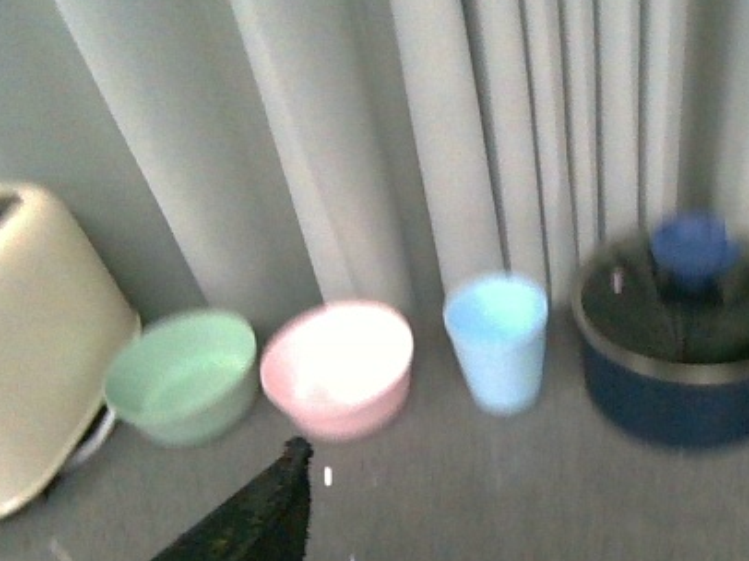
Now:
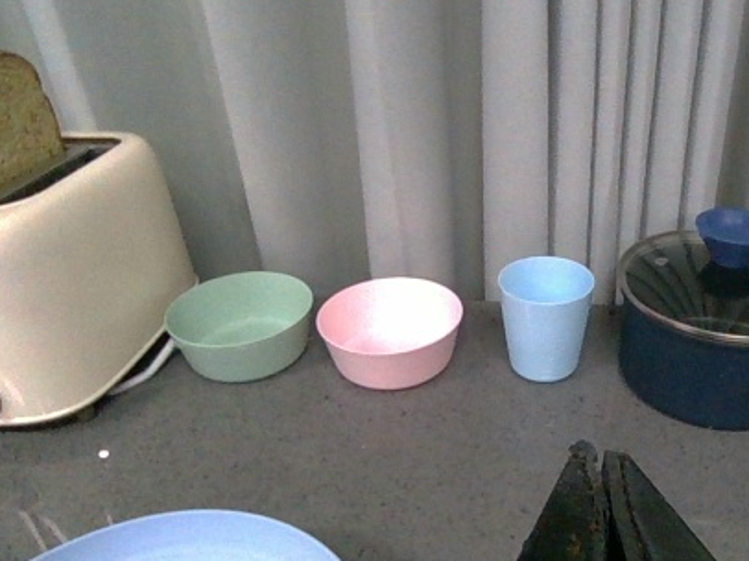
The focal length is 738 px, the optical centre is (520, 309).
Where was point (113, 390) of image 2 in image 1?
[62, 467]
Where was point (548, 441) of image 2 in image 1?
[513, 485]
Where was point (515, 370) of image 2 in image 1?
[476, 403]
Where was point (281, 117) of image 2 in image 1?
[192, 148]
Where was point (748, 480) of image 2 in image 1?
[721, 515]
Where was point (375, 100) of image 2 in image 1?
[288, 127]
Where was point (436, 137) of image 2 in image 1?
[364, 153]
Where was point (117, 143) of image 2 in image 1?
[19, 201]
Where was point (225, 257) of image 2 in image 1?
[168, 287]
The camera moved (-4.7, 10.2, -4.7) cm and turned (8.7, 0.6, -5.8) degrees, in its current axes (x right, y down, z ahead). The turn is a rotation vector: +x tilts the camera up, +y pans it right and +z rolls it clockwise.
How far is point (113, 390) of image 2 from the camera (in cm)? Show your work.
Match in image 1: (62, 467)
Lens distortion: small
Corrected for the turn = (62, 467) rotated by (-8.7, -0.6, 5.8) degrees = (12, 539)
Disparity in y = 539 − 390 = 149 px
Pixels from centre = 539 − 309 = 230 px
Depth = (focal length × move down − pixels from centre × move ahead) ÷ disparity = (738 × 10.2 − 230 × (-4.7)) ÷ 149 = (7527.6 − (-1081)) ÷ 149 = 8608.6 ÷ 149 = 57.8 cm
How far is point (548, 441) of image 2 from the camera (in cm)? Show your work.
Match in image 1: (513, 485)
Lens distortion: small
Corrected for the turn = (513, 485) rotated by (-8.7, -0.6, 5.8) degrees = (480, 607)
Disparity in y = 607 − 441 = 166 px
Pixels from centre = 607 − 309 = 298 px
Depth = (focal length × move down − pixels from centre × move ahead) ÷ disparity = (738 × 10.2 − 298 × (-4.7)) ÷ 166 = (7527.6 − (-1400.6)) ÷ 166 = 8928.2 ÷ 166 = 53.8 cm
